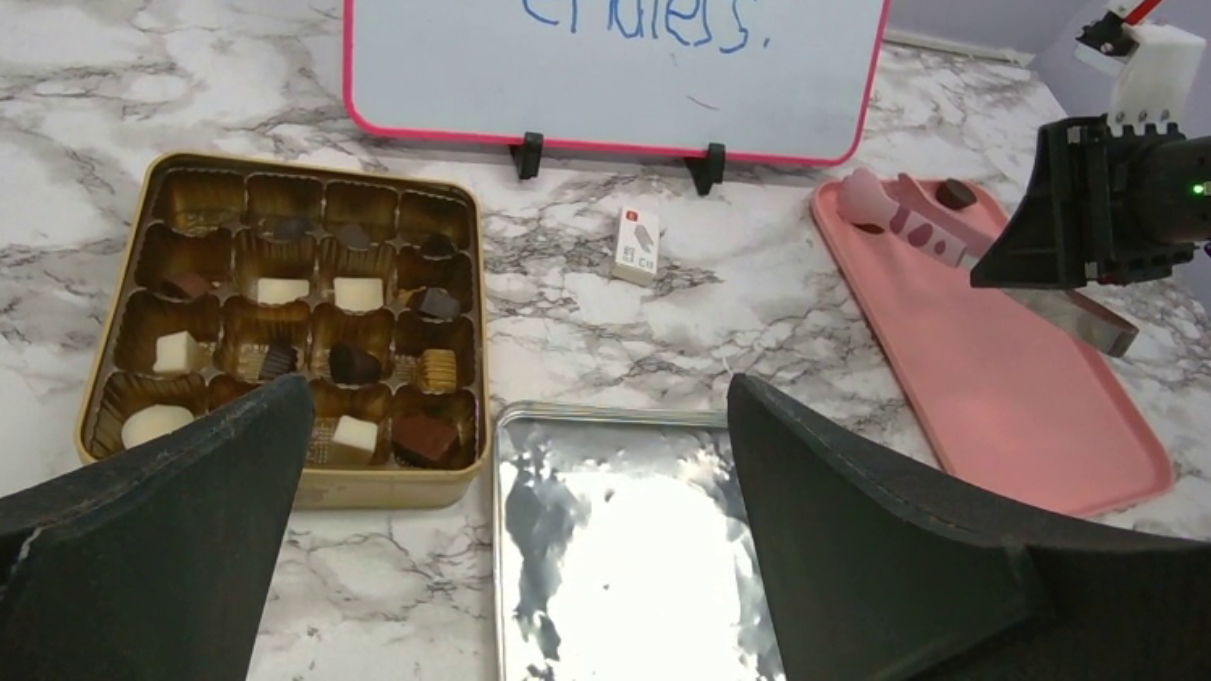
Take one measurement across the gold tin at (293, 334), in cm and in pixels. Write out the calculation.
Actual size: about 18.1 cm
Edges: (111, 312), (485, 359)
Size in pixels = sqrt((485 - 111)^2 + (359 - 312)^2) = 377 px
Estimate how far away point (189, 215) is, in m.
0.399
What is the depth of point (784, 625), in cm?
11.5
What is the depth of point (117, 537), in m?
0.081
